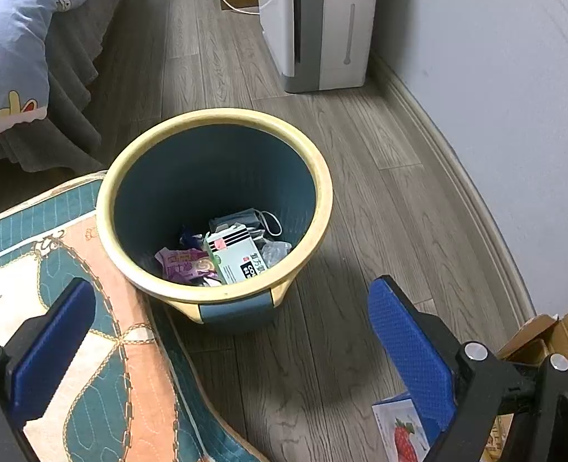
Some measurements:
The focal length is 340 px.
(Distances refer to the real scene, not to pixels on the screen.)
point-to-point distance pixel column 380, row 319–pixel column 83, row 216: 0.368 m.
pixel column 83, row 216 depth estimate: 0.356 m.
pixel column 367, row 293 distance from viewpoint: 0.575 m.
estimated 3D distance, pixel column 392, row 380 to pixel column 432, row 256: 0.246 m.
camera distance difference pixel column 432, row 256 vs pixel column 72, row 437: 0.381 m.
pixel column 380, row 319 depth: 0.111 m.
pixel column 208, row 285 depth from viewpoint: 0.457 m.
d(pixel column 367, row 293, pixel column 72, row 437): 0.486 m.
